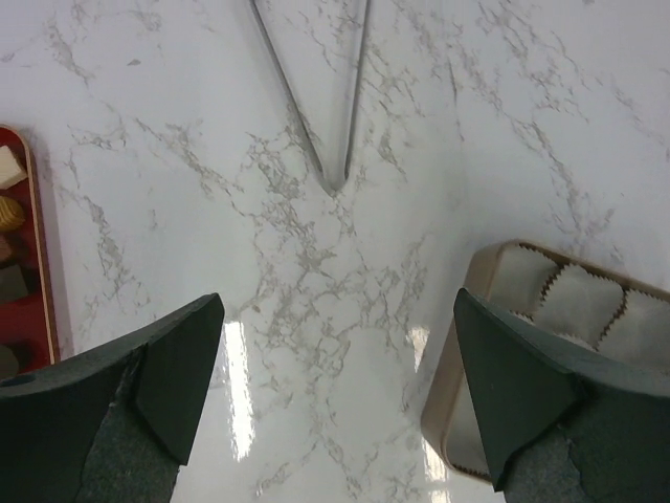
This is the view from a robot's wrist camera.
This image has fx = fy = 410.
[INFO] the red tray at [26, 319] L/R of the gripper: left
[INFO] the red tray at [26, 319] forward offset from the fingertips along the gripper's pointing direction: 94 millimetres
